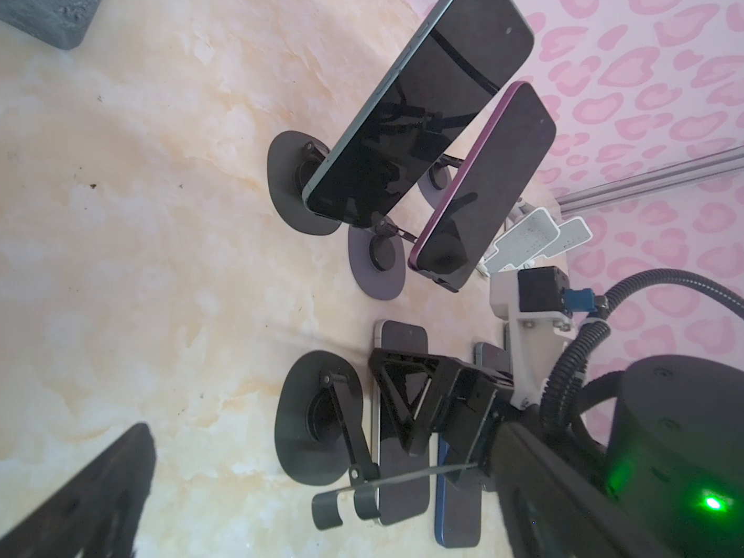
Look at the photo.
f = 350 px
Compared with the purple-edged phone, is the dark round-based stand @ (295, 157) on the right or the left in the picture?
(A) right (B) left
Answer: B
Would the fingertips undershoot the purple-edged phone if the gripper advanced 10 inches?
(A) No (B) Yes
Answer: A
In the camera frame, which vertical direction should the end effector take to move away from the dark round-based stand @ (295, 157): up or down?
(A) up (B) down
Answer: B
